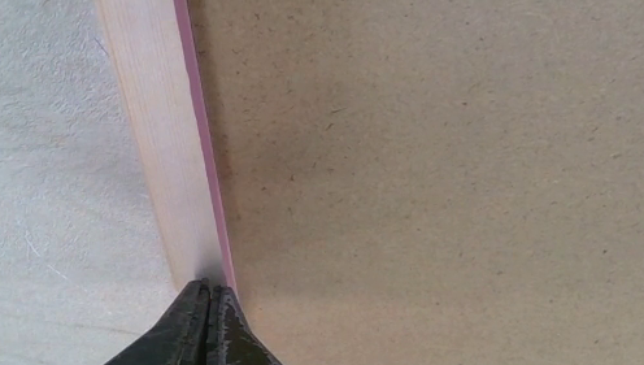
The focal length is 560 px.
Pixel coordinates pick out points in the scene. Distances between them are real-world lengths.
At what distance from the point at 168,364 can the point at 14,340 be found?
146 mm

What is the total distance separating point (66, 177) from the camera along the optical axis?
0.477 ft

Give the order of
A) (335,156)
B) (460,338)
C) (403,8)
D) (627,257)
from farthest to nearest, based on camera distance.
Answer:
(460,338) → (627,257) → (335,156) → (403,8)

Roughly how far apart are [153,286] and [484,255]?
0.101m

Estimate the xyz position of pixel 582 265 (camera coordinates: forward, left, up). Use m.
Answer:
(0.160, -0.069, -0.023)

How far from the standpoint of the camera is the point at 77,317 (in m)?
0.186

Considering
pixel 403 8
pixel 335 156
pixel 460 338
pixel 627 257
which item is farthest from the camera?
pixel 460 338

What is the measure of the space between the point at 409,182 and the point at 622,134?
0.153 feet

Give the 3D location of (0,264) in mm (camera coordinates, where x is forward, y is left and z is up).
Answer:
(167, 104, -26)

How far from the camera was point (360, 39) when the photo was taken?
0.119m

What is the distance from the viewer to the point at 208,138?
12.7 centimetres

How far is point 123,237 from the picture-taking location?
0.161m

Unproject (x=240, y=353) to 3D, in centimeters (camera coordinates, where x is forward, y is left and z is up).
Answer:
(9.2, 1.4, -2.9)

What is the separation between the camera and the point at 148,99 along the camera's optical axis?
11.7 cm

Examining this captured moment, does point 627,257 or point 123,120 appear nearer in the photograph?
point 123,120

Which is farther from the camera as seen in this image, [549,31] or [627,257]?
[627,257]

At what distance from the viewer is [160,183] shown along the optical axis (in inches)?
5.20

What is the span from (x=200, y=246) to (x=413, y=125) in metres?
0.062

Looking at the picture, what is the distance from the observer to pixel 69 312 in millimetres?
184

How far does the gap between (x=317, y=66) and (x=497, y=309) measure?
3.79 inches

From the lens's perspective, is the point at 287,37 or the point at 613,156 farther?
the point at 613,156

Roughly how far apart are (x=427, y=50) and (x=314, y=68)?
2.3 cm

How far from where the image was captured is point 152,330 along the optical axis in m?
0.102
